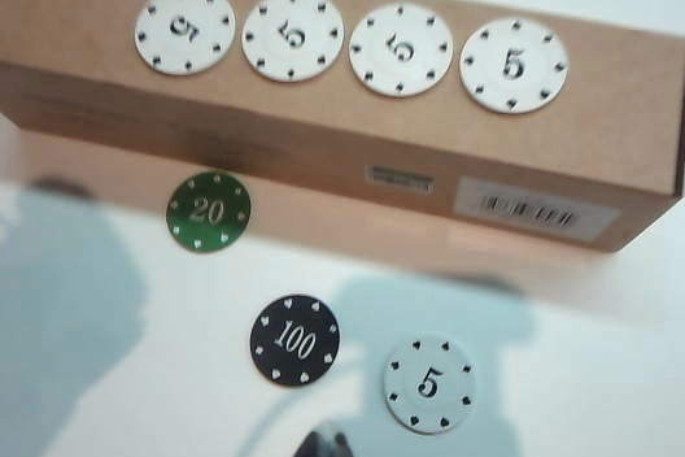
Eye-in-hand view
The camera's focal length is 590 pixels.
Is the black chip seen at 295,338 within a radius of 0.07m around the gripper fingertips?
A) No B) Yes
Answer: A) No
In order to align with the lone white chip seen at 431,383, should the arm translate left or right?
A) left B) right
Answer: B) right
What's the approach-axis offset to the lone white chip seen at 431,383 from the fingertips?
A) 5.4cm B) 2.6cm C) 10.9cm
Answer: C) 10.9cm
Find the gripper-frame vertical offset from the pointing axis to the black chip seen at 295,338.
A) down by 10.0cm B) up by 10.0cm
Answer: A) down by 10.0cm
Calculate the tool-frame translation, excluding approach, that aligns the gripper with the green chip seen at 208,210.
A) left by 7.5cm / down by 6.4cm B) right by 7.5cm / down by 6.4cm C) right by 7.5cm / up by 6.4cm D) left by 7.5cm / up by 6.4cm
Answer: A) left by 7.5cm / down by 6.4cm
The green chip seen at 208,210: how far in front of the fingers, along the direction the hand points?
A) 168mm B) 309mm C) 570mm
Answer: A) 168mm
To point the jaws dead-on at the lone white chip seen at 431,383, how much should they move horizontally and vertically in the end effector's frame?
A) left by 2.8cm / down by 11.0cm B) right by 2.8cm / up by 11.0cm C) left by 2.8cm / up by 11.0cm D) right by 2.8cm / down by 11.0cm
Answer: D) right by 2.8cm / down by 11.0cm
